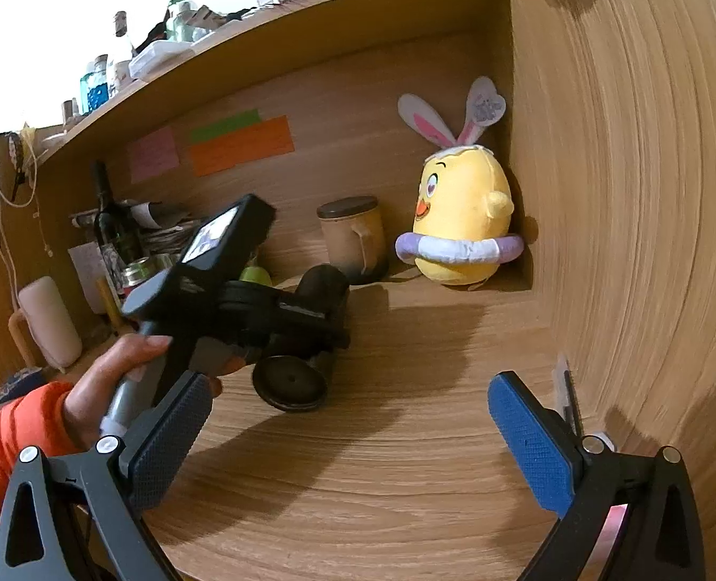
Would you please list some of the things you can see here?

Plush toy, mug, bottles, sticky notes, handheld device

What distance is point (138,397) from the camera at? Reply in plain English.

The distance between the camera and point (138,397) comes out to 5.9 inches.

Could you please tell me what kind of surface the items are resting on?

A light wood-grain surface

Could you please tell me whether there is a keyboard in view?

No, there isn't.

